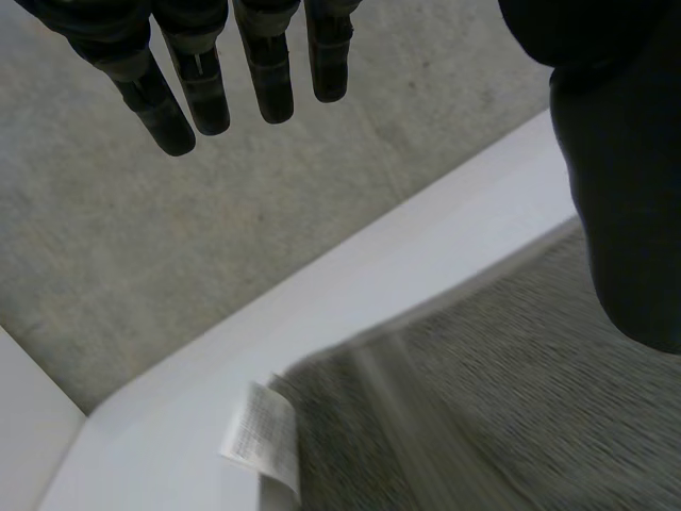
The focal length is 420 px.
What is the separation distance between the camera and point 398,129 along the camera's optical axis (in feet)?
2.151

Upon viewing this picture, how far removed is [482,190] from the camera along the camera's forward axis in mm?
532

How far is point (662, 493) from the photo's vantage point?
14.7 cm

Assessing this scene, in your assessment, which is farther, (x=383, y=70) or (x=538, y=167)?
(x=383, y=70)

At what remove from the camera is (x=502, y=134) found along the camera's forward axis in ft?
2.319

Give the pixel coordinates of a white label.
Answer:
(261, 434)

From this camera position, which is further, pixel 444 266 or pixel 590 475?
pixel 444 266

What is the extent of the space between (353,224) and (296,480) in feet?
1.482

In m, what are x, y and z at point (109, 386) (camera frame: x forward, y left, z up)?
(0.593, 0.333, -0.183)

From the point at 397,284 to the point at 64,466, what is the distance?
418mm

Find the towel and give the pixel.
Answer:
(511, 405)

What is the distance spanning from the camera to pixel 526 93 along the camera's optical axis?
709 mm

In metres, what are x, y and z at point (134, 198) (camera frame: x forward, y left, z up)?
(0.565, 0.281, 0.082)

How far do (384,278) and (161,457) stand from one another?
0.269 metres

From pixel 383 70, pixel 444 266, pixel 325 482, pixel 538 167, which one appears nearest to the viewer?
pixel 325 482

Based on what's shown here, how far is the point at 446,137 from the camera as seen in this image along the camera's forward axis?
681 millimetres

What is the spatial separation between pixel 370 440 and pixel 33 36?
23.55 inches

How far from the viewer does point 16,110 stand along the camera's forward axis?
1.672 feet

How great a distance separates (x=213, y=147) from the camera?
22.93 inches
